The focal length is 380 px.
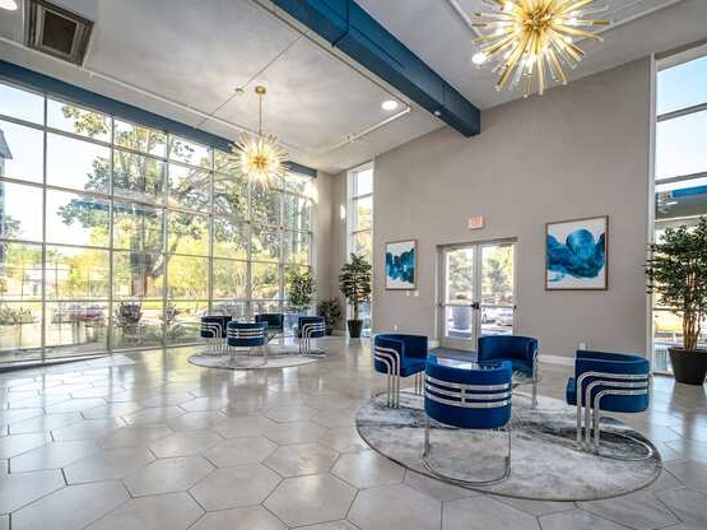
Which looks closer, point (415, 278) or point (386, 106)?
point (386, 106)

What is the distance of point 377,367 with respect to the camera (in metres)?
4.36

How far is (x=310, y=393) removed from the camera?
491cm

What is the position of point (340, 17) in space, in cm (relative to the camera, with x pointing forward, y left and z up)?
(484, 16, 314)

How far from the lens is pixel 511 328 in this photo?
7.58m

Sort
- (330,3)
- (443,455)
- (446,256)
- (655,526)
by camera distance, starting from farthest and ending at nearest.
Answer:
(446,256), (330,3), (443,455), (655,526)

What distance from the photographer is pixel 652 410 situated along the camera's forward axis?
425cm

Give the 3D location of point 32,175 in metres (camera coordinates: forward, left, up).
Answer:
(6.84, 5.70, 1.60)

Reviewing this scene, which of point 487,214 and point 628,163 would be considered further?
point 487,214

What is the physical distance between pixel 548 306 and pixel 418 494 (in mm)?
5552

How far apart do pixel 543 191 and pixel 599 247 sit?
143 cm

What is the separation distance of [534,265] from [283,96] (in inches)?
226

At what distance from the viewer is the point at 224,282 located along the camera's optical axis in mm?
9552

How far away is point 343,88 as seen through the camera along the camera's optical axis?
7013mm

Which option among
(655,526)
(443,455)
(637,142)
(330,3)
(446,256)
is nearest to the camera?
(655,526)

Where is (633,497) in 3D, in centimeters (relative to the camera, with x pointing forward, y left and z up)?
(247, -183, -151)

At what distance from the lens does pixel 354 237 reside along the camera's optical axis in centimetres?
1139

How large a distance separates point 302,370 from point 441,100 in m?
5.26

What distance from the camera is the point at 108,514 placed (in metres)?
2.29

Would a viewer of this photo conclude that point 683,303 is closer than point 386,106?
Yes

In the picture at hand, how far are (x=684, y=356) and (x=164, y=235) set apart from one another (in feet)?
31.6

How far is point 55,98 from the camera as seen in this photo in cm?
707

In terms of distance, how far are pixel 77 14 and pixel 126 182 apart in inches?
156
